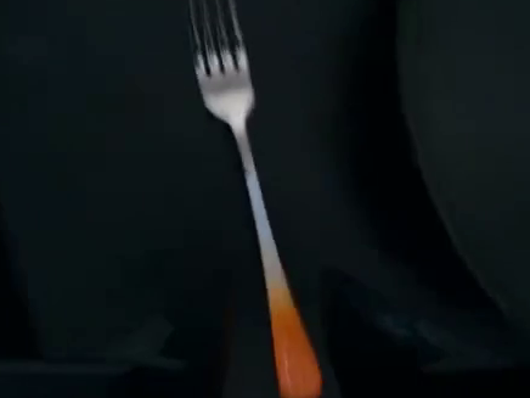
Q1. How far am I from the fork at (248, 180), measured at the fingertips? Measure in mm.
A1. roughly 68 mm

